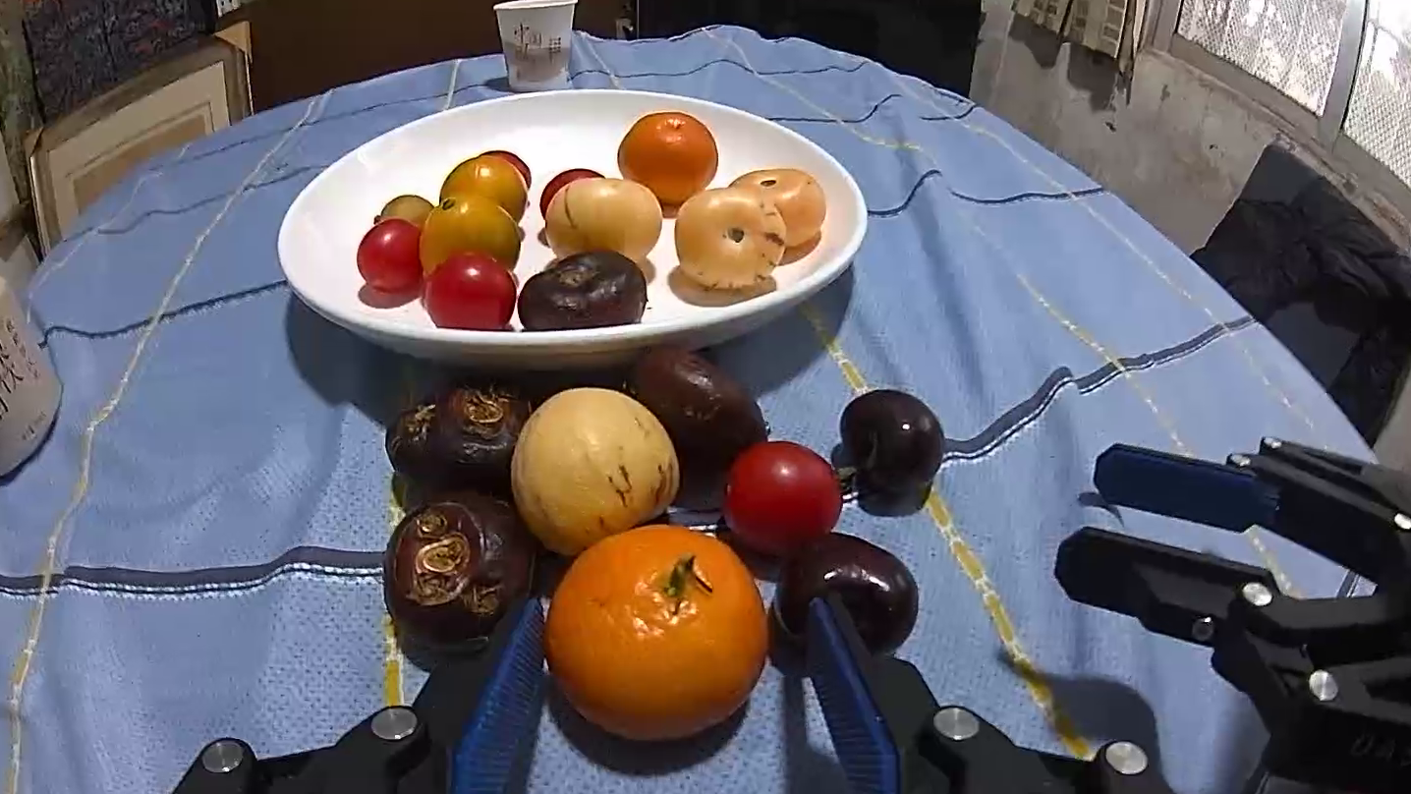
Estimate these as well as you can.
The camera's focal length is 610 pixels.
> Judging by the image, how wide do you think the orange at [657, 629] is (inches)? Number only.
1.7
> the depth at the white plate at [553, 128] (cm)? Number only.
31.4
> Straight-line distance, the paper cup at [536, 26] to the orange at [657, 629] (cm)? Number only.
50.4
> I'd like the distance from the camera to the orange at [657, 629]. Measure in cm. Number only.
10.5
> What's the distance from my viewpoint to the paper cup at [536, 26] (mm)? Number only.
401
